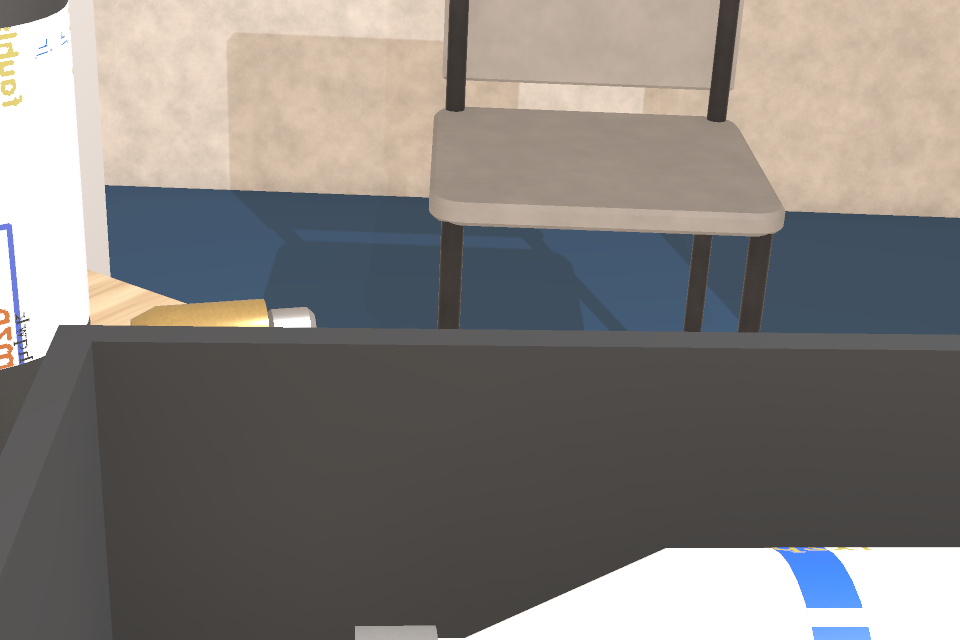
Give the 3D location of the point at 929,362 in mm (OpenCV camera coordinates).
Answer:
(82, 8, 272)

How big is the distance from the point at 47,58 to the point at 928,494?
20.0 centimetres

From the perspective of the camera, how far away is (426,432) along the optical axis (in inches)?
10.64

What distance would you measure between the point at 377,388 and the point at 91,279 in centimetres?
23.6

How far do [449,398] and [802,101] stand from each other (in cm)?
293.2

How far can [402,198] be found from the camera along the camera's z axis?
3.15m

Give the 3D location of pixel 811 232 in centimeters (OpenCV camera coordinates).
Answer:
(68.4, -18.1, 307.1)

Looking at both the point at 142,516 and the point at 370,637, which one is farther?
the point at 142,516

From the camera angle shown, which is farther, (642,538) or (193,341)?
(642,538)

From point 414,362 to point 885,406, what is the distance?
8.8 cm

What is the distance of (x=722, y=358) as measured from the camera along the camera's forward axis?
0.27 meters

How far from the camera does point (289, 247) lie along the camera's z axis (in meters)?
2.87

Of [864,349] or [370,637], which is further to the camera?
[864,349]

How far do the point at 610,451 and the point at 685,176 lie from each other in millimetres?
1676

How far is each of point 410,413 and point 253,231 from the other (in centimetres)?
270.9

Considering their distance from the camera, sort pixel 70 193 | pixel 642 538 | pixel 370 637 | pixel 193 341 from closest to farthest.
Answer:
pixel 370 637, pixel 193 341, pixel 642 538, pixel 70 193

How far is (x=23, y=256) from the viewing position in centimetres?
32.2

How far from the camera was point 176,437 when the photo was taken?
267 mm

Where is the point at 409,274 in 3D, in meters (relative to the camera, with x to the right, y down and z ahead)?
(-0.131, -0.085, 2.772)

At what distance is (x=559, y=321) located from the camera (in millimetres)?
2608

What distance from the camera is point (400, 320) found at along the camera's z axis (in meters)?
2.58

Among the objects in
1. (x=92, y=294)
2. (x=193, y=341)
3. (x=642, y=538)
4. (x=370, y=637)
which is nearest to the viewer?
(x=370, y=637)

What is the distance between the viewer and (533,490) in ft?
0.91
